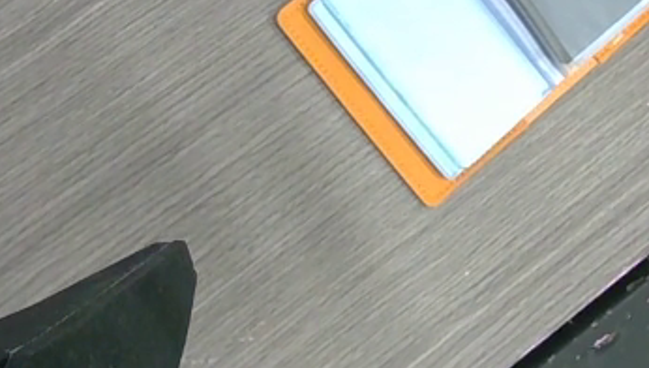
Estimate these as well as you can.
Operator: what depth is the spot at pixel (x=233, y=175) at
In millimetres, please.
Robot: 339 mm
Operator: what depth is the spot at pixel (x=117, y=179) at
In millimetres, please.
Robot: 334 mm
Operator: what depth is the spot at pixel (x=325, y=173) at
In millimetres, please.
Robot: 343 mm
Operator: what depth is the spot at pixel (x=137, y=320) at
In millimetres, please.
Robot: 128 mm
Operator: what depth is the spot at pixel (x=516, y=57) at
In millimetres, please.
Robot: 340 mm
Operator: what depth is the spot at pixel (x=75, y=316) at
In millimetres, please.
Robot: 110 mm
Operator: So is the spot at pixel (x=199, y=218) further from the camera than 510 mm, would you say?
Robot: no
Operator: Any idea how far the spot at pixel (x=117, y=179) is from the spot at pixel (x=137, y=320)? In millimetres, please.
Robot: 214 mm
